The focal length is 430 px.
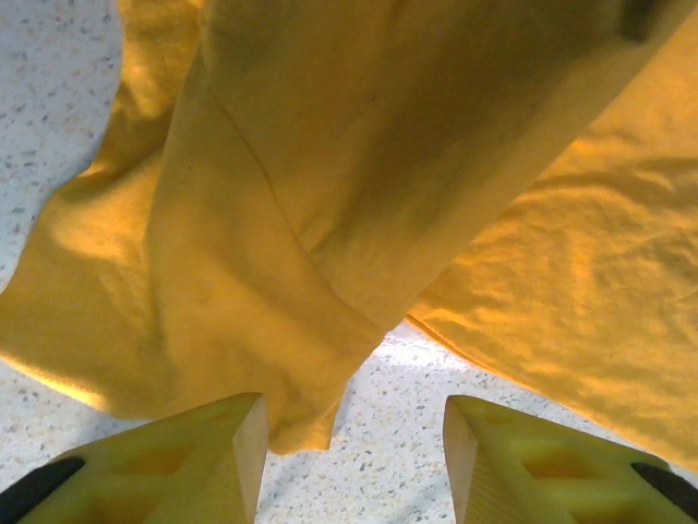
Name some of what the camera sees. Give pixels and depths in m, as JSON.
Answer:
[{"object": "shirt", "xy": [327, 218], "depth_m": 0.178}]

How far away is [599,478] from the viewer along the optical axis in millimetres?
59

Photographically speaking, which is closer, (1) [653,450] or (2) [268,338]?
(2) [268,338]

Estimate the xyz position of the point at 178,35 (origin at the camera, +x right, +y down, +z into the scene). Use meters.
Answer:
(-0.063, -0.084, 0.156)

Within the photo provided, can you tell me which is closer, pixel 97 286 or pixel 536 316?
pixel 97 286

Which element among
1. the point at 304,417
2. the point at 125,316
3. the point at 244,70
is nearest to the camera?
the point at 244,70

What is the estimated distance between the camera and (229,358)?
0.200 m

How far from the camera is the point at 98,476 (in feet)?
0.195

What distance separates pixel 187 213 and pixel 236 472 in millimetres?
122

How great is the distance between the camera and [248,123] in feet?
0.541

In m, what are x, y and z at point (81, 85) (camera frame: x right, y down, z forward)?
(-0.101, -0.066, 0.158)

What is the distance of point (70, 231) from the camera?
0.169m

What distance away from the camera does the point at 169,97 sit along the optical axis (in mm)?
163

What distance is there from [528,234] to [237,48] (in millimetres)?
159

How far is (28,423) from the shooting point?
19.0 cm

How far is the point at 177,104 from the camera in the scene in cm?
16.1

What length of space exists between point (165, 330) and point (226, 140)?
0.293 feet
